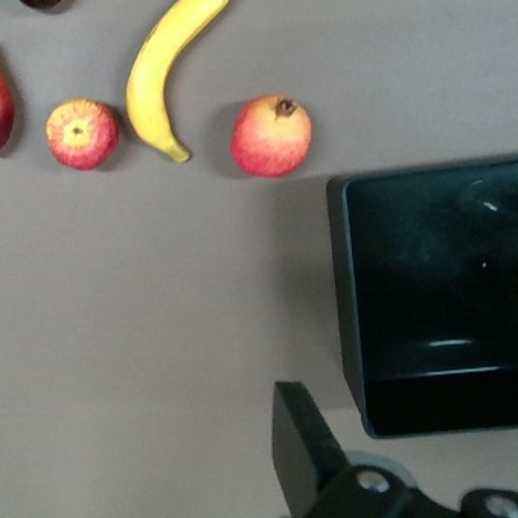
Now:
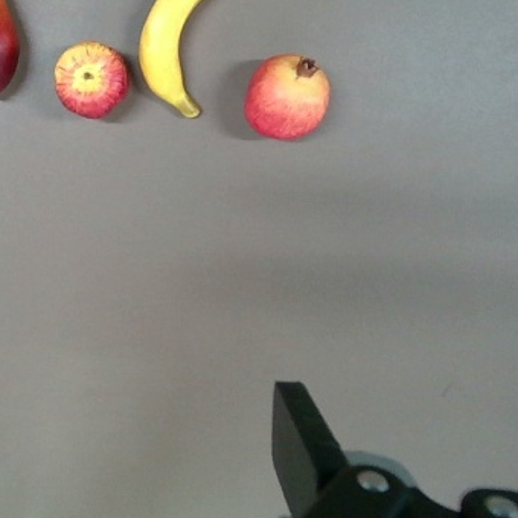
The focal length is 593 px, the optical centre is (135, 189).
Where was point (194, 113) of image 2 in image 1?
[184, 157]
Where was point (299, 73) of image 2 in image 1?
[278, 114]
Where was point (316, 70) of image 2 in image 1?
[294, 109]
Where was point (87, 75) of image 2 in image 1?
[76, 130]
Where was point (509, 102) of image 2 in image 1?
[496, 124]
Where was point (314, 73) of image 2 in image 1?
[293, 113]
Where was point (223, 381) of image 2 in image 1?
[234, 418]
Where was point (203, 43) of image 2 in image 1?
[188, 89]
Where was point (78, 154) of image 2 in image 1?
[77, 204]
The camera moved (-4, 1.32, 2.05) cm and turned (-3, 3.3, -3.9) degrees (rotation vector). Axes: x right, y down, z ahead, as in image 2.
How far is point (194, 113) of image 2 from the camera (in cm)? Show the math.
Same point in image 1: (184, 157)
Lens distortion: small
With the camera's turn undone = (184, 157) rotated by (3, -3.3, 3.9) degrees = (153, 128)
Parallax in x = 153 - 194 = -41 px
Pixels from centre = 153 - 135 = 18 px
Depth = (focal length · move right - pixels from centre · move ahead) / parallax = (593 · (-4) - 18 · 2.05) / (-41) = (-2372 - 36.9) / (-41) = -2408.9 / (-41) = 58.8 cm
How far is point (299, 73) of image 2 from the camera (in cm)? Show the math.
Same point in image 1: (278, 114)
Lens distortion: small
With the camera's turn undone = (278, 114) rotated by (3, -3.3, 3.9) degrees = (249, 92)
Parallax in x = 249 - 299 = -50 px
Pixels from centre = 249 - 135 = 114 px
Depth = (focal length · move right - pixels from centre · move ahead) / parallax = (593 · (-4) - 114 · 2.05) / (-50) = (-2372 - 233.7) / (-50) = -2605.7 / (-50) = 52.1 cm
